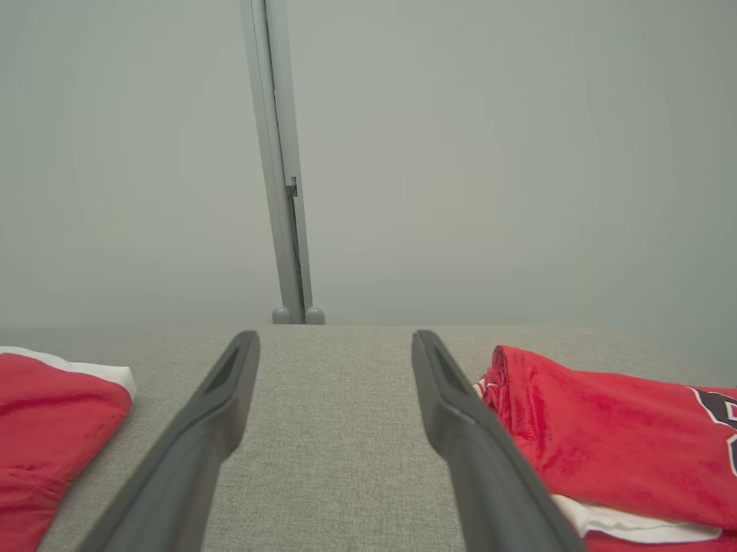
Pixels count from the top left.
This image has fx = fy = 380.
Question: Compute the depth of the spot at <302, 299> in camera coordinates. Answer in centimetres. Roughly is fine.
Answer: 81 centimeters

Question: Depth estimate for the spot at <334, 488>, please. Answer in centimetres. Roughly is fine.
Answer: 23 centimeters

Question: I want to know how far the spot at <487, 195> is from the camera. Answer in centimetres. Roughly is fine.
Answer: 70 centimeters

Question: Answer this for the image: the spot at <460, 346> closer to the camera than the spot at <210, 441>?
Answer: nope

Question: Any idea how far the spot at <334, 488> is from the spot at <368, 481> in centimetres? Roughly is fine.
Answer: 2 centimeters

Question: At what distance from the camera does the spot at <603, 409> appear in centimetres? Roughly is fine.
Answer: 26 centimeters

